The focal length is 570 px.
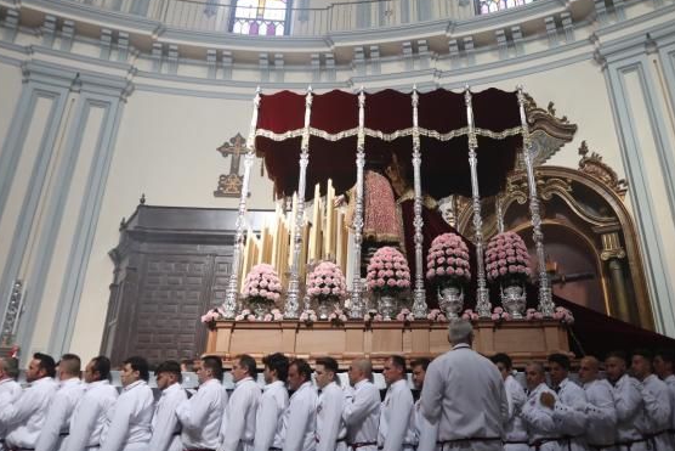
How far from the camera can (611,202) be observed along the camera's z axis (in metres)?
8.16

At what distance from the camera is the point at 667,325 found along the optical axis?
7.14 metres

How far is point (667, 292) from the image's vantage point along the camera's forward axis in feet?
23.9

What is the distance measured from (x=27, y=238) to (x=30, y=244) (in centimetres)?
10

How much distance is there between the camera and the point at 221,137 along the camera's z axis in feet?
34.1

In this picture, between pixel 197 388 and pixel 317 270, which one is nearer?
pixel 197 388

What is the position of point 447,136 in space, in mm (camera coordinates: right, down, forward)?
(1522, -1220, 7640)

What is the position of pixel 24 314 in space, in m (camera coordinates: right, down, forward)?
(-4.39, 1.23, 8.74)

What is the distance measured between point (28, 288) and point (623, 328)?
8173 mm

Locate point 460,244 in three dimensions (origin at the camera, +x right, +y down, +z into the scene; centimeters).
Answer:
(141, 21, 634)

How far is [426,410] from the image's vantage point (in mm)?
3525

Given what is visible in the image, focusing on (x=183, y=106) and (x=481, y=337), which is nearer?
(x=481, y=337)

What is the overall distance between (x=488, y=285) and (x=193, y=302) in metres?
4.37

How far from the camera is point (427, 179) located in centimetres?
864

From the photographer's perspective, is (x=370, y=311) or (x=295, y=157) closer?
(x=370, y=311)

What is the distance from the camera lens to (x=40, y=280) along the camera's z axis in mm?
8995

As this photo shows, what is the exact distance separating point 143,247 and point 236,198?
66.4 inches

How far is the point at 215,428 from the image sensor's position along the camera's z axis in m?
4.49

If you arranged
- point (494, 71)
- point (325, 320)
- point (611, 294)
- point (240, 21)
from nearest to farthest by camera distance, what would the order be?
point (325, 320)
point (611, 294)
point (494, 71)
point (240, 21)

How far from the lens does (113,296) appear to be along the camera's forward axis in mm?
9102

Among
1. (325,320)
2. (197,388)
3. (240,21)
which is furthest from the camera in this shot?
(240,21)

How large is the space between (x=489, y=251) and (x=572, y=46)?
4954mm

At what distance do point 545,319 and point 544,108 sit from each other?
461cm
